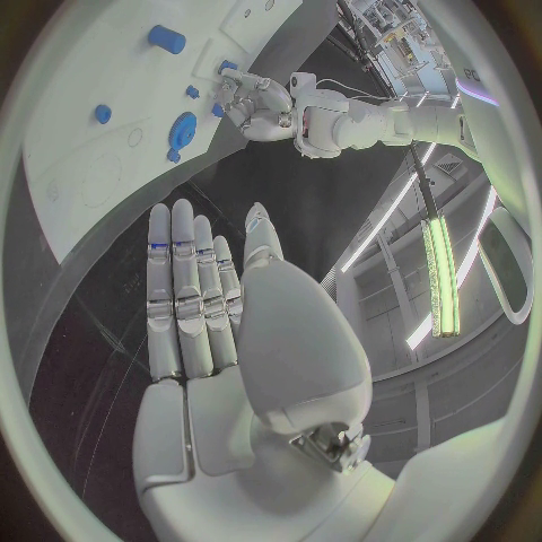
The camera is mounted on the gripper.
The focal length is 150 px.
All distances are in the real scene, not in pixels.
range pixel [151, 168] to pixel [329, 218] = 1.27 m.
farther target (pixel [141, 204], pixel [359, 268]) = Pixel [359, 268].
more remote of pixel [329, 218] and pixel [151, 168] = Pixel [329, 218].
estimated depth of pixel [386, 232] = 2.45 m.
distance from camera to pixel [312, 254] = 1.33 m.
